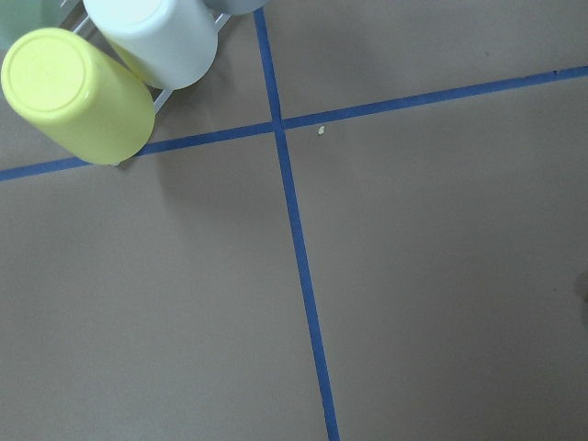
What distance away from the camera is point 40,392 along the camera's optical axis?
1.291 ft

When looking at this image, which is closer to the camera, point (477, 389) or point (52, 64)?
point (52, 64)

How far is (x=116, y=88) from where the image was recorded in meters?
0.265

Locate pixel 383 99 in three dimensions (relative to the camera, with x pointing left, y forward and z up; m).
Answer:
(-0.084, 0.402, 0.116)

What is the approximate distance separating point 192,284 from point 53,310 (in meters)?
0.132

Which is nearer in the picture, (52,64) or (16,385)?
(52,64)

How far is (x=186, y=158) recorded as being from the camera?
1.319 feet

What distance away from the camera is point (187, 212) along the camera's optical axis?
0.400m

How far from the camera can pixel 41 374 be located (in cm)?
39.4

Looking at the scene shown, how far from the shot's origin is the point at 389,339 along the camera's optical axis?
39.3cm

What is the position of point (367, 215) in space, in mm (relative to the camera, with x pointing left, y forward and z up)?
(-68, 398, 7)

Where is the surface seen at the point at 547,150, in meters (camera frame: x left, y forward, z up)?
(-0.236, 0.399, 0.068)

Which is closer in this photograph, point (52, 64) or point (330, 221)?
point (52, 64)

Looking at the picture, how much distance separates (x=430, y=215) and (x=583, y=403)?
22.1 cm

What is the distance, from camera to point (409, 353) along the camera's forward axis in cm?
39.2

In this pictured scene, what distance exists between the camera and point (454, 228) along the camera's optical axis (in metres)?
0.397

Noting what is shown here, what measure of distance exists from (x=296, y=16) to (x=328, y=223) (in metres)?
0.200

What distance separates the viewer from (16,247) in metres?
0.400

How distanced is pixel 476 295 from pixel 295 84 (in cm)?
25.8

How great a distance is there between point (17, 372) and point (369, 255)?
34.4 centimetres

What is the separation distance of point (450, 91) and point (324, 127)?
123 millimetres
